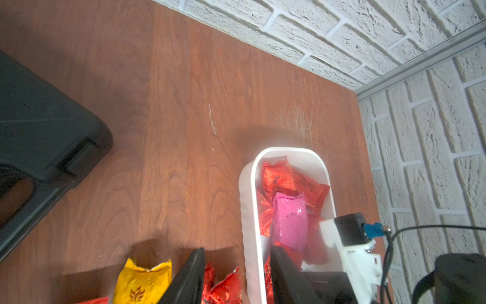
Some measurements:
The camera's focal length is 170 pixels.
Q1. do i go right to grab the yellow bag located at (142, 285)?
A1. No.

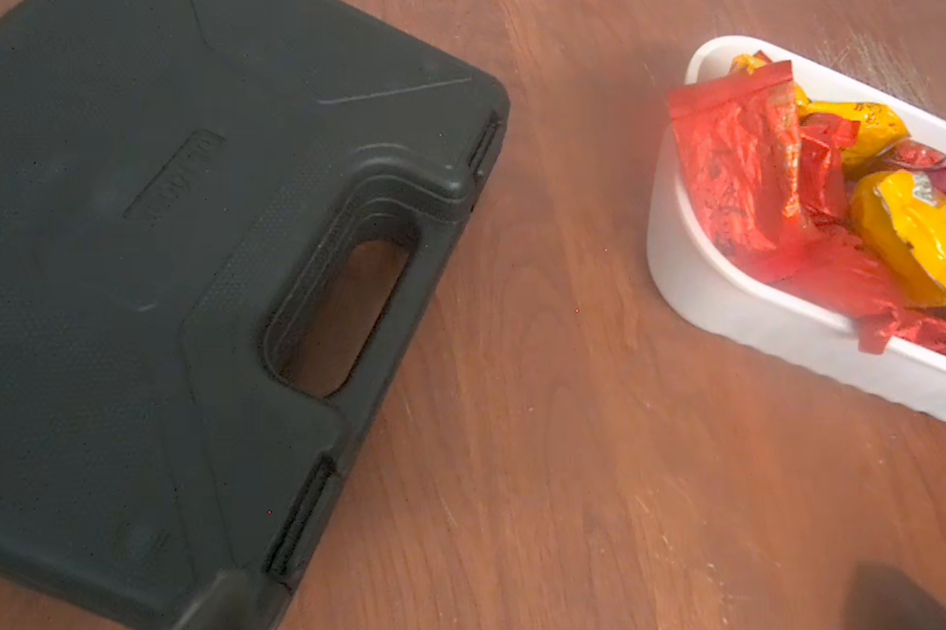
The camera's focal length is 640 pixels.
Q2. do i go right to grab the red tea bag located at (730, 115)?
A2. Yes.

